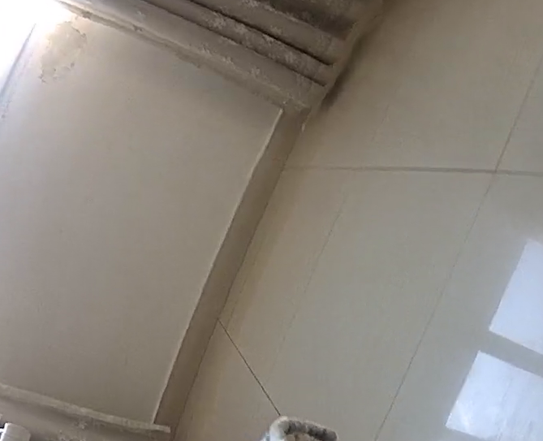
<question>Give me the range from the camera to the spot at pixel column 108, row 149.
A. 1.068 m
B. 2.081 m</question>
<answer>B.</answer>
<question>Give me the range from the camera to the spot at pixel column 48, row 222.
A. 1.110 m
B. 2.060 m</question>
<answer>B.</answer>
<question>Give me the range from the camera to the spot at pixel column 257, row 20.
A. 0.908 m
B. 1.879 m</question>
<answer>B.</answer>
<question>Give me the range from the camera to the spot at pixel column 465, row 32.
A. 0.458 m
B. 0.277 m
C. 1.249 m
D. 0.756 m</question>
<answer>C.</answer>
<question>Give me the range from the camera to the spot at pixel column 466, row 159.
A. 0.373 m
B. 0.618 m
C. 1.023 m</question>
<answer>C.</answer>
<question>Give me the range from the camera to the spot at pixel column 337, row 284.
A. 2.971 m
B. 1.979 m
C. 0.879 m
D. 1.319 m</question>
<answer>D.</answer>
